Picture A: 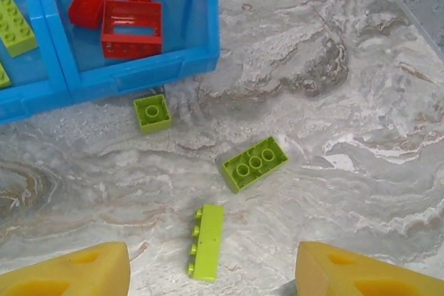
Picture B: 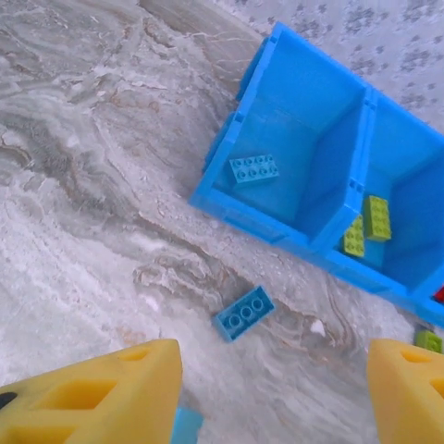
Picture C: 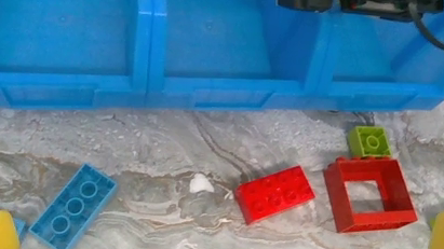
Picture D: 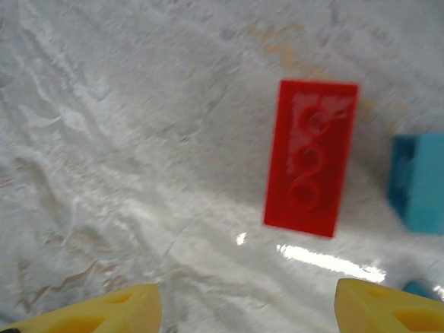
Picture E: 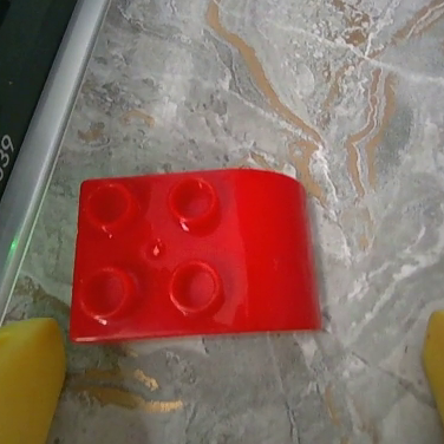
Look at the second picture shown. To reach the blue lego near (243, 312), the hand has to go left.
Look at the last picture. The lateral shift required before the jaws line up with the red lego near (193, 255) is 10 mm to the left.
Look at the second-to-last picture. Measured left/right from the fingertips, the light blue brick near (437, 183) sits 67 mm to the right.
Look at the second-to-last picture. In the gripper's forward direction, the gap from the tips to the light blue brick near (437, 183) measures 24 mm.
